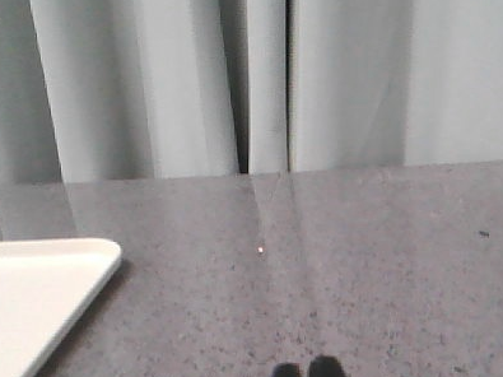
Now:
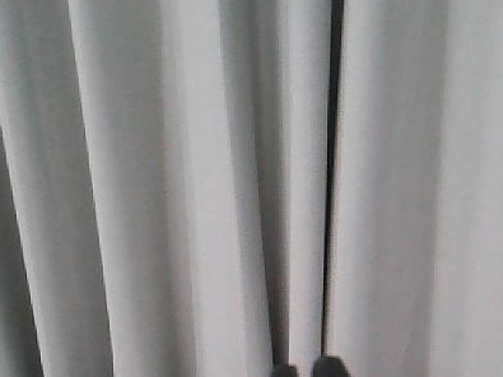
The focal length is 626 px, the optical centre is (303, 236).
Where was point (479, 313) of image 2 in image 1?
[462, 47]
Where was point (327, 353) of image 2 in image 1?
[292, 98]
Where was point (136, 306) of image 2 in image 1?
[73, 49]
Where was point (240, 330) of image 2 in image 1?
[192, 70]
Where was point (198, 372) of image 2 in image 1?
[149, 133]
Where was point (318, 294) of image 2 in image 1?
[280, 23]
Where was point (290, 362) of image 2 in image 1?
[251, 111]
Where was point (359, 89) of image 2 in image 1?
out of view
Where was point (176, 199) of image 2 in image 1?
out of view
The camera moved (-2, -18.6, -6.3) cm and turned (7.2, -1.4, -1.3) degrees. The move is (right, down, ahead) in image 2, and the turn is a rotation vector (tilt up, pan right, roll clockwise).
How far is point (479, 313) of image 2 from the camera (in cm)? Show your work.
Same point in image 1: (462, 47)
Lens distortion: small
Without the rotation = (462, 47) rotated by (-7.2, 1.4, 1.3) degrees = (477, 133)
Disparity in y = 133 − 313 = -180 px
Pixels from centre = 133 − 236 = -103 px
Depth = (focal length × move down − pixels from centre × move ahead) / disparity = (626 × (-18.6) − (-103) × (-6.3)) / (-180) = (-11643.6 − 648.9) / (-180) = -12292.5 / (-180) = 68.3 cm
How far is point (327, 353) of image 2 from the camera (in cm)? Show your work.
Same point in image 1: (292, 98)
Lens distortion: small
Without the rotation = (292, 98) rotated by (-7.2, 1.4, 1.3) degrees = (310, 179)
Disparity in y = 179 − 353 = -174 px
Pixels from centre = 179 − 236 = -57 px
Depth = (focal length × move down − pixels from centre × move ahead) / disparity = (626 × (-18.6) − (-57) × (-6.3)) / (-174) = (-11643.6 − 359.1) / (-174) = -12002.7 / (-174) = 69.0 cm
